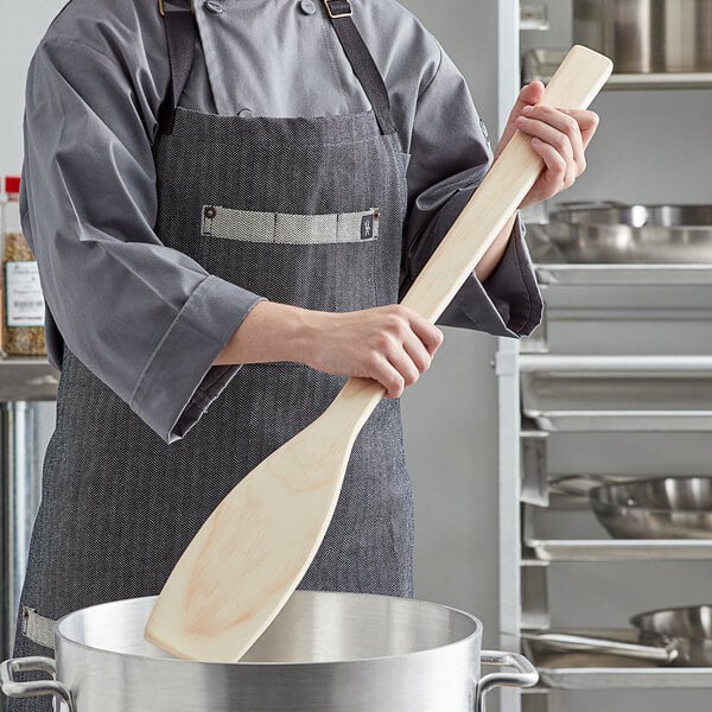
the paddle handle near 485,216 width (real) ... 0.05 meters.
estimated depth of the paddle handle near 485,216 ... 2.22 meters.
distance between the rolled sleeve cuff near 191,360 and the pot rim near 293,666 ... 0.54 meters.
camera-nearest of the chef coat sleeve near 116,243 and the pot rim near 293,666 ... The pot rim.
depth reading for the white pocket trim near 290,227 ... 2.55 meters.
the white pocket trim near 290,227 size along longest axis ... 0.23 meters.
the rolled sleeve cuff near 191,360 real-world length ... 0.18 meters.
